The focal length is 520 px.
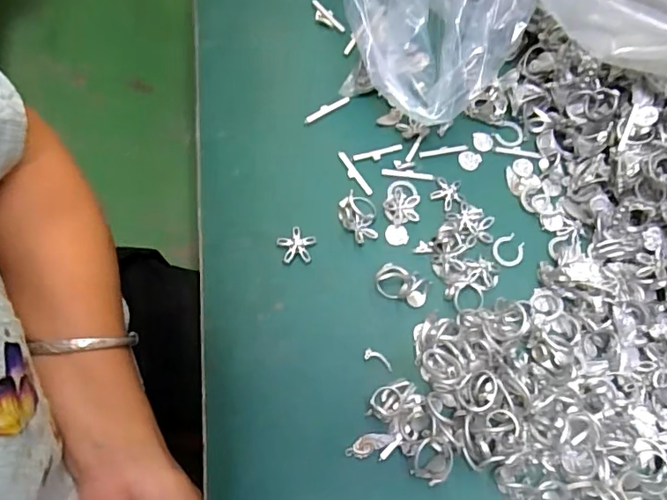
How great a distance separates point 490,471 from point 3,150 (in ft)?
1.087

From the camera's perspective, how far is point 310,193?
1.188 feet

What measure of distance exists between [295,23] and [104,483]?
1.110 ft

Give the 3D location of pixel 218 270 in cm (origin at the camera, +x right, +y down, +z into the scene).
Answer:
(-7.4, 1.3, 34.2)

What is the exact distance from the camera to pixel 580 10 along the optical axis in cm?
32.9

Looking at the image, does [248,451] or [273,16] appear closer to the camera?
[248,451]

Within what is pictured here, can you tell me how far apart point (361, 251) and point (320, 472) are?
139 mm

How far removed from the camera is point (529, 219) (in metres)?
0.367

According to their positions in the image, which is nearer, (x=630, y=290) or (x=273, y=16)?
(x=630, y=290)

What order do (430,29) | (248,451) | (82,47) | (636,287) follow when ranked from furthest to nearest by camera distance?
(82,47) > (430,29) > (636,287) > (248,451)

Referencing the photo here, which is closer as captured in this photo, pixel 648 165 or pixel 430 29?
pixel 648 165

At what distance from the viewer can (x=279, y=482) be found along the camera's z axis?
30.4cm

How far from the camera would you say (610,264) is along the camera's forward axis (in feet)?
1.153

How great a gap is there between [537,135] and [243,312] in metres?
0.251

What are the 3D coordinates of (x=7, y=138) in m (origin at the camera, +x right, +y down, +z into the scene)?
(-0.180, -0.062, 0.297)

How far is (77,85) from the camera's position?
4.027 ft

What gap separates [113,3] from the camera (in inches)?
48.79

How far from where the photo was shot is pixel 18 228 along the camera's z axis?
302mm

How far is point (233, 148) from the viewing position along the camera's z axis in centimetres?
37.3

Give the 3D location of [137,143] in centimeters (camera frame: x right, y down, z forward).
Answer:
(-45.7, -24.9, 123.9)

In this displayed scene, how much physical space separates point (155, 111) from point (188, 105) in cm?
7.8

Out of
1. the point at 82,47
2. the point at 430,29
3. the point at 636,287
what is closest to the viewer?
the point at 636,287

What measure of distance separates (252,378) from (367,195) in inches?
5.63
